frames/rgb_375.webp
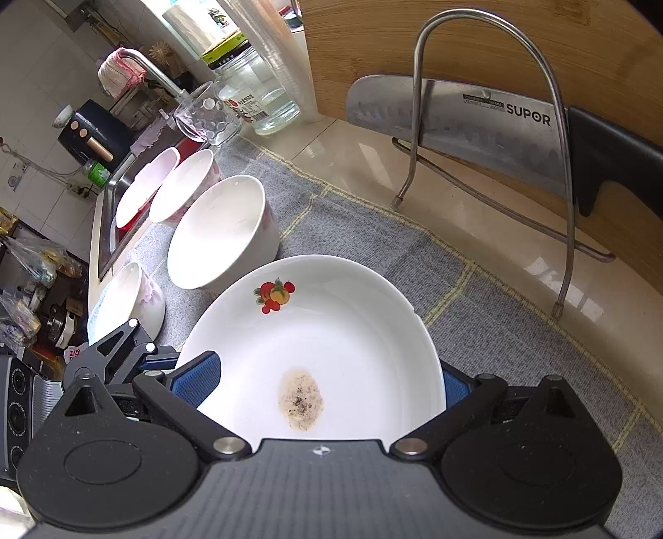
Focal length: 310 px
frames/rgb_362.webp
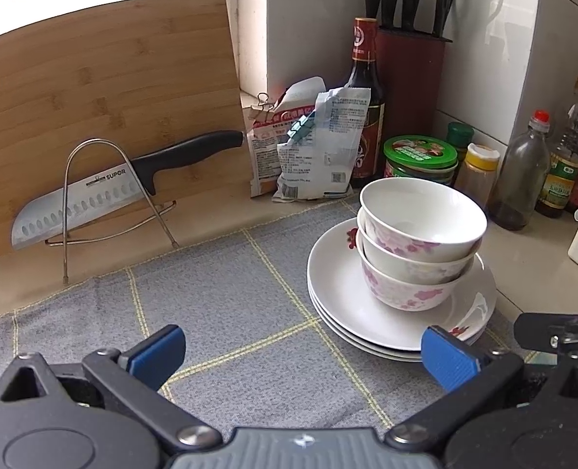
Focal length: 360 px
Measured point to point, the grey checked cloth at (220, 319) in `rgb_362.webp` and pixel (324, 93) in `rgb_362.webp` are 30 cm apart.
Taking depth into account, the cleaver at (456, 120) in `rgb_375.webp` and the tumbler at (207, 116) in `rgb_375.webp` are 41 cm apart.
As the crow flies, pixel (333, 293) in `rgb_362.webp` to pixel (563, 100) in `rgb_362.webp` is 46 cm.
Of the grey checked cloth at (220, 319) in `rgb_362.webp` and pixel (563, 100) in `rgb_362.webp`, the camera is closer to the grey checked cloth at (220, 319) in `rgb_362.webp`.
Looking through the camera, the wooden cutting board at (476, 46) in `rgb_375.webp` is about 10 cm away.
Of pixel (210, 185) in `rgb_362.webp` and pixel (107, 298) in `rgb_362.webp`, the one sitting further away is pixel (210, 185) in `rgb_362.webp`.
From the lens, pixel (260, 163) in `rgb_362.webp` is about 48 cm away.
